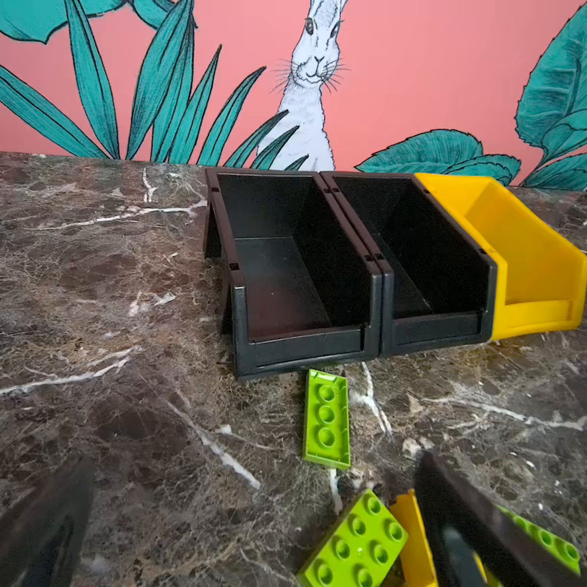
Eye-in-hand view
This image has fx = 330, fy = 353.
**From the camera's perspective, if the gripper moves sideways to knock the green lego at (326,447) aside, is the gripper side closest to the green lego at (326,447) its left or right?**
Right.

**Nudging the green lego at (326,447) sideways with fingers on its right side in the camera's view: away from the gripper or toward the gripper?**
Toward the gripper.

